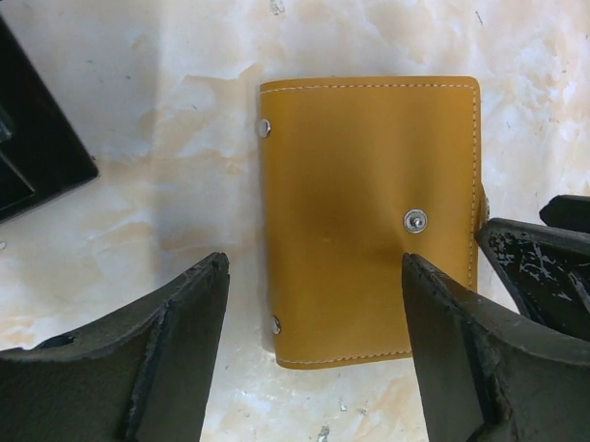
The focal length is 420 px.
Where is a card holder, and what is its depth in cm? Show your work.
Location: (373, 188)
Endpoints: (367, 77), (384, 359)
Span in pixels = sqrt((384 - 367)**2 + (359 - 77)**2) = 283 px
True span ~ 10.4 cm
Depth = focal length * true span / span in pixels = 420 * 10.4 / 283 = 15.4 cm
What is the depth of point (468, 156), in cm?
15.2
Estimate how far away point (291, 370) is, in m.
0.168
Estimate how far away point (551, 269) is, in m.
0.129
